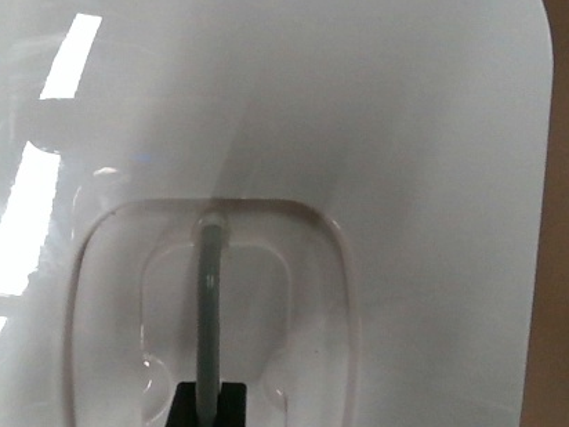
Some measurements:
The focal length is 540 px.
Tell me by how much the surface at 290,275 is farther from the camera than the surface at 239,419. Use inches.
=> How much farther the surface at 290,275 is than the surface at 239,419 from the camera: 2.1 inches.
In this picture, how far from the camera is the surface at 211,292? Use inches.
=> Measured from the camera, the surface at 211,292 is 6.5 inches away.
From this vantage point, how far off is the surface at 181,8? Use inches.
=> The camera depth at the surface at 181,8 is 6.5 inches.
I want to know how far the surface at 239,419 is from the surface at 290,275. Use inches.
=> distance from the surface at 239,419 to the surface at 290,275 is roughly 2.5 inches
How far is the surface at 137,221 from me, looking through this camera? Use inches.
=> The range from the camera to the surface at 137,221 is 7.0 inches.
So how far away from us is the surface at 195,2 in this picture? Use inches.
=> In this image, the depth of the surface at 195,2 is roughly 6.5 inches.
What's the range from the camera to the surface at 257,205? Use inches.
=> In camera coordinates, the surface at 257,205 has a depth of 7.3 inches.
